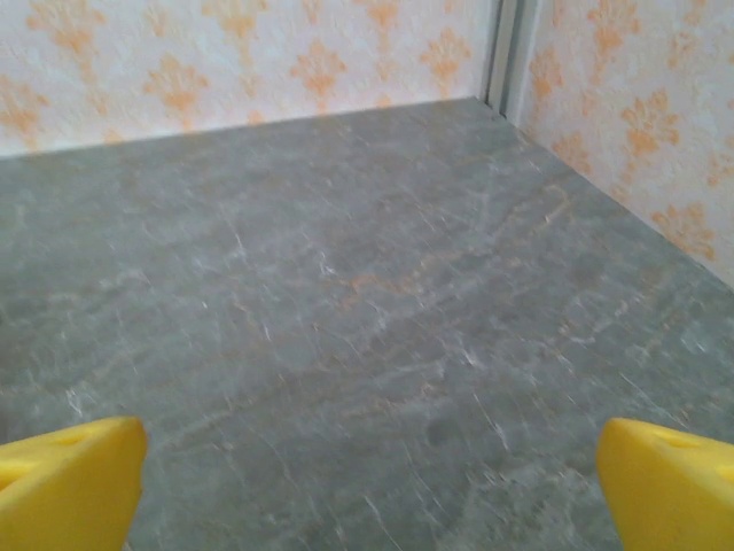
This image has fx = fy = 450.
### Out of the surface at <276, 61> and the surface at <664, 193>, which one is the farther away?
surface at <276, 61>

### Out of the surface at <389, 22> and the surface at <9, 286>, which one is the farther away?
surface at <389, 22>

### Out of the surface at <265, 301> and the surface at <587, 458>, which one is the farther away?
surface at <265, 301>

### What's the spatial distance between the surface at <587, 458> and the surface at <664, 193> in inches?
10.5

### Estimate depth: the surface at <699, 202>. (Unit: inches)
13.0

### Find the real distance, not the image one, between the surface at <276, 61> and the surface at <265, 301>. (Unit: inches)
11.7

